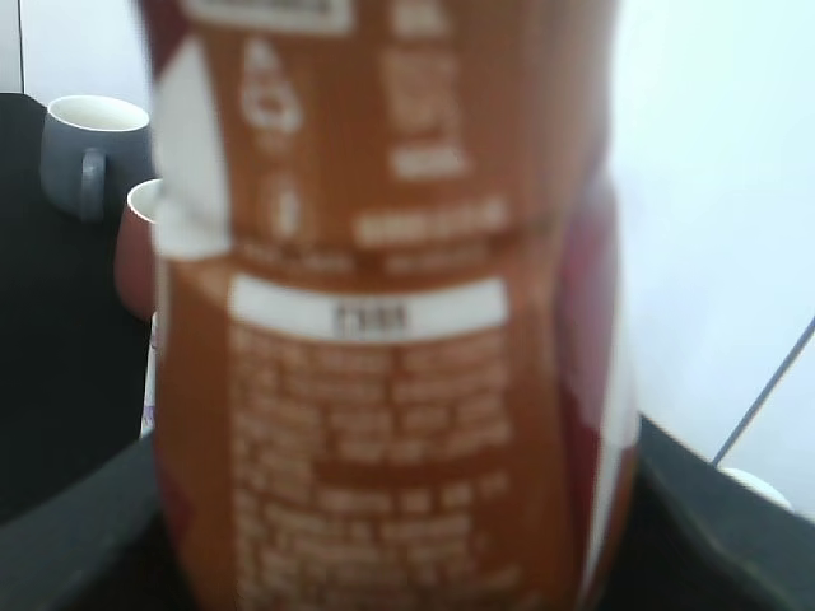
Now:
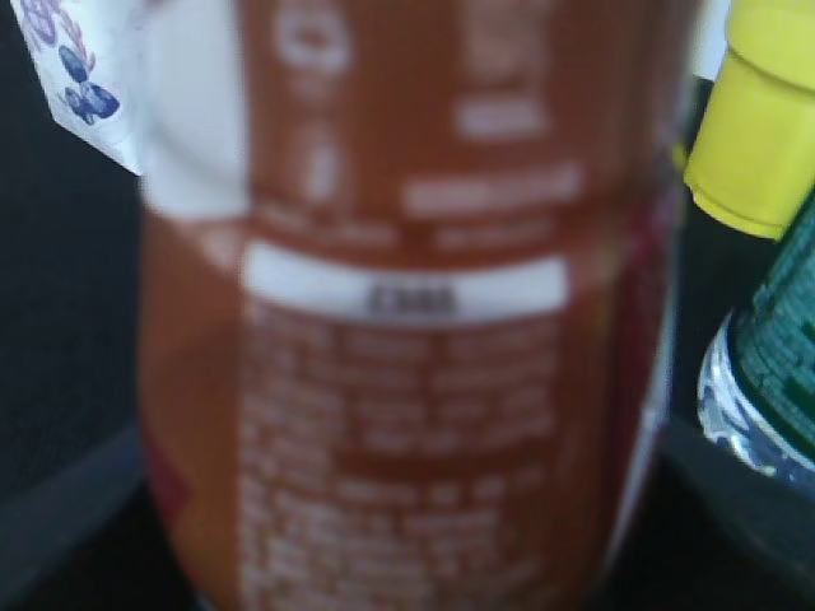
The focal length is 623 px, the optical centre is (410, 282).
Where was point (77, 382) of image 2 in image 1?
out of view
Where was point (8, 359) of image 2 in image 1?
out of view
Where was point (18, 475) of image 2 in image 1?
out of view
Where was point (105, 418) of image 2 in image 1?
out of view
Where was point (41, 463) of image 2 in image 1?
out of view
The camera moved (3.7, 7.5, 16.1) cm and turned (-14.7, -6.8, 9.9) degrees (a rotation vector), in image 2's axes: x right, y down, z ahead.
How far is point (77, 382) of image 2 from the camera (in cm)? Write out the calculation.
Same point in image 1: out of view, so can't triangulate
Depth ≈ 14.9 cm
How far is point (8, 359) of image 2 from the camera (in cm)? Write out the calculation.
Same point in image 1: out of view, so can't triangulate
Depth ≈ 15.4 cm
